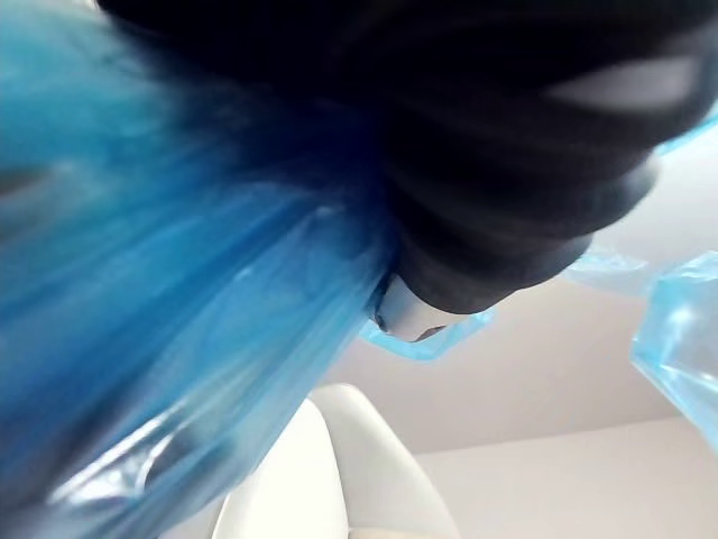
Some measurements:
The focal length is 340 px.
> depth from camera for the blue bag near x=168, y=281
7.1 centimetres.
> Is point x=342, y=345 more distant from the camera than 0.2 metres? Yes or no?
no
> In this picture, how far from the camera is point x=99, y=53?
9.1 centimetres.
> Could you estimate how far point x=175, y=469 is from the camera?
8.0 centimetres, roughly.
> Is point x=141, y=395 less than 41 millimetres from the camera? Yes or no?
no
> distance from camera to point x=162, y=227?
Maybe 7.0 centimetres.
